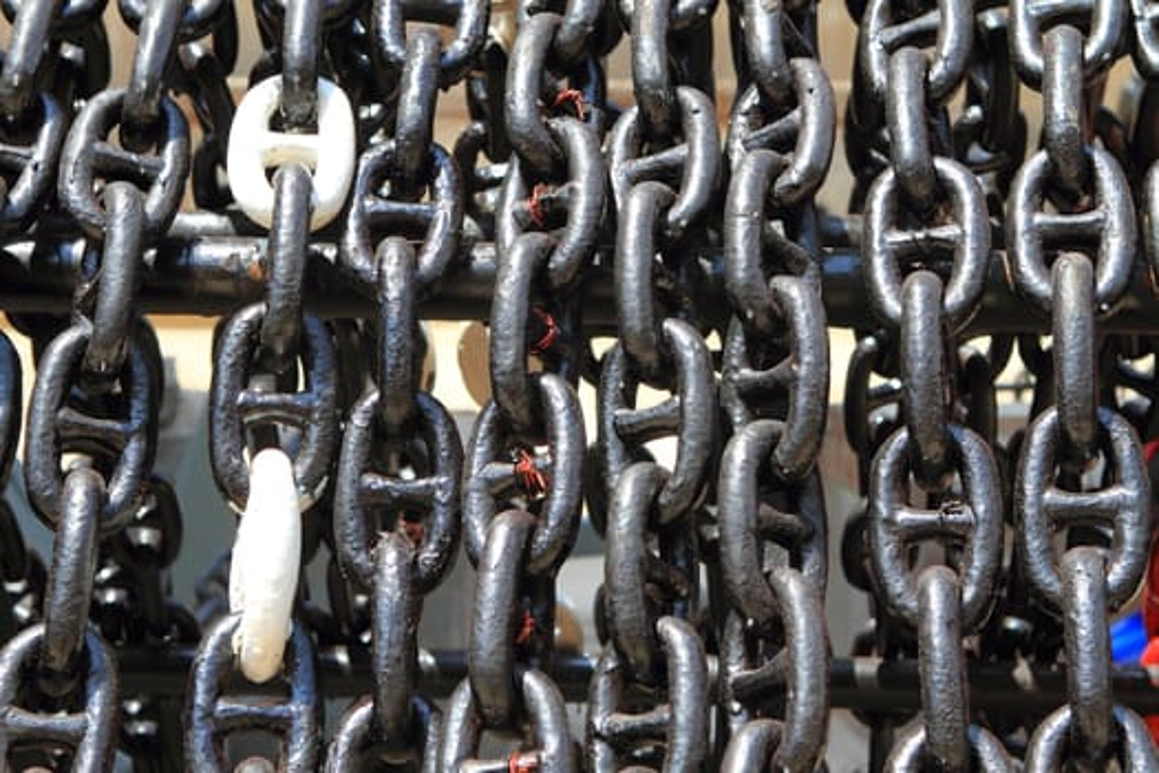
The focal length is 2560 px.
range to the painted white link at column 266, row 566	6 feet.
